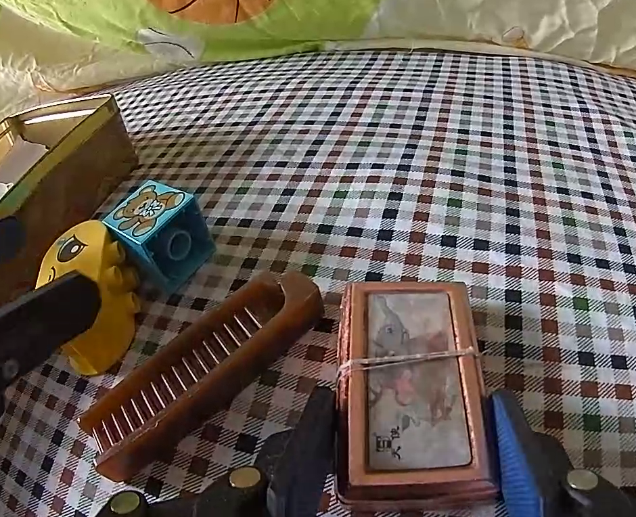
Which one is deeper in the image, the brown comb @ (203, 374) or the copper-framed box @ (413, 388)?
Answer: the brown comb
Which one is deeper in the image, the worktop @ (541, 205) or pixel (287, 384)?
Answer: the worktop @ (541, 205)
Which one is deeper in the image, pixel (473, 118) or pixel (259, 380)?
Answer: pixel (473, 118)
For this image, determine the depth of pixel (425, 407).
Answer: 10.3 centimeters
